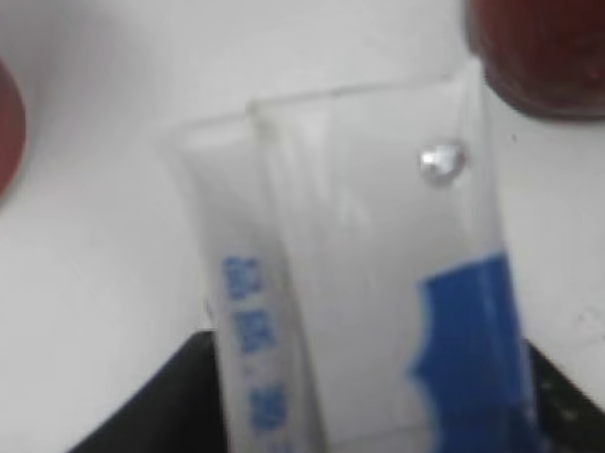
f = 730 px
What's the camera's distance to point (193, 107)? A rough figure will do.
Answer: Seen from the camera, point (193, 107) lies at a depth of 16cm.
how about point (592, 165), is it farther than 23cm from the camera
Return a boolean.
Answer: False
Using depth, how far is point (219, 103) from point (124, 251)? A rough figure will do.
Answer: The vector from point (219, 103) to point (124, 251) has a length of 4cm.
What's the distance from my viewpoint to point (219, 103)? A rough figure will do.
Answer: The distance between the camera and point (219, 103) comes out to 16cm.
